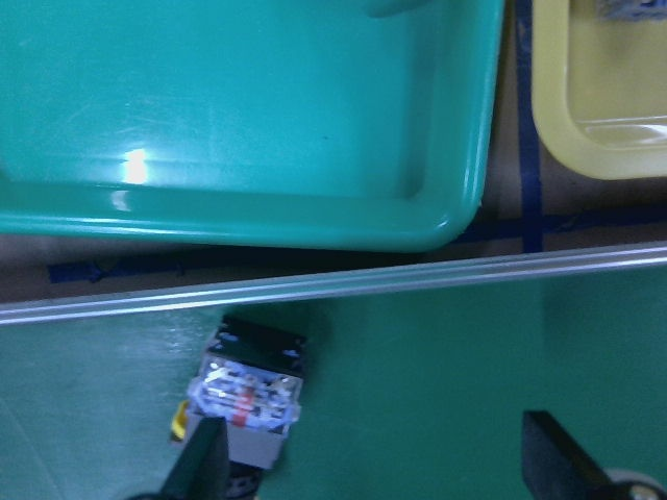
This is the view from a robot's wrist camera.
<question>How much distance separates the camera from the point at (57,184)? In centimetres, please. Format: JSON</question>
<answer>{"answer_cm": 23.6}</answer>
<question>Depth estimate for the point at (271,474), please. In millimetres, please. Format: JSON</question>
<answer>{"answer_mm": 198}</answer>
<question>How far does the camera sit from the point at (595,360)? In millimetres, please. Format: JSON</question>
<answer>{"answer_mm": 185}</answer>
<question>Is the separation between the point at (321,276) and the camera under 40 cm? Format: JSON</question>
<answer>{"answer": true}</answer>
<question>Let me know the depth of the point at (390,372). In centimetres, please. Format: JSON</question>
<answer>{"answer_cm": 18.7}</answer>
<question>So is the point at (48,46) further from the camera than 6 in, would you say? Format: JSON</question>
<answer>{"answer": true}</answer>
